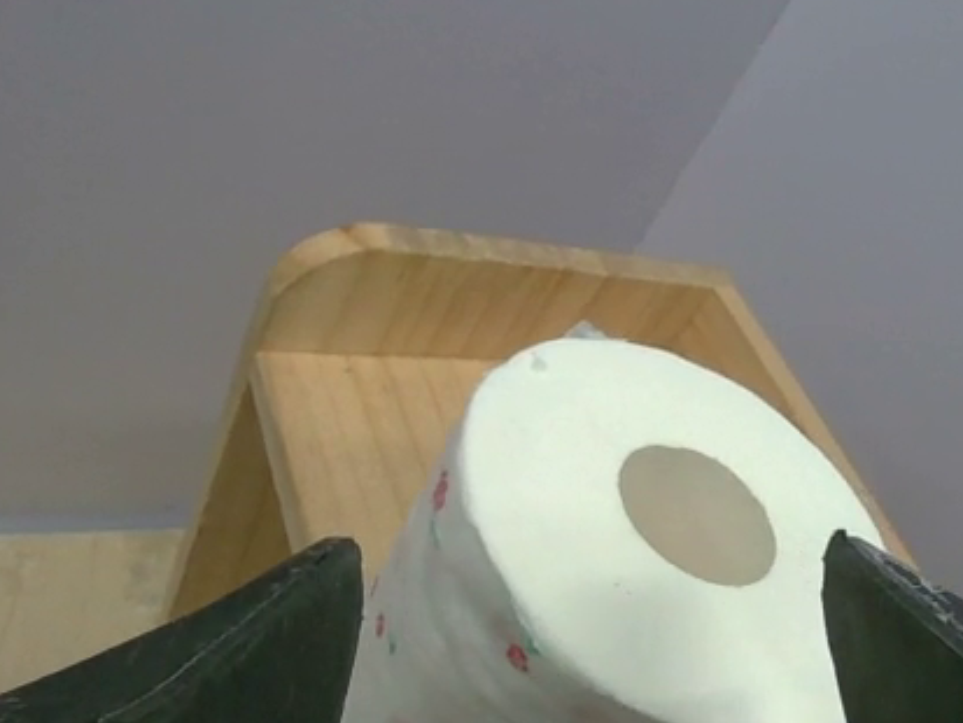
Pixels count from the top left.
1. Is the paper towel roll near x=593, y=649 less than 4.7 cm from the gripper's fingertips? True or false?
True
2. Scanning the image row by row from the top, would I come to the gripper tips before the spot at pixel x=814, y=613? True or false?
True
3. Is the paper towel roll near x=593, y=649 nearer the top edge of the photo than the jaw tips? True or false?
False
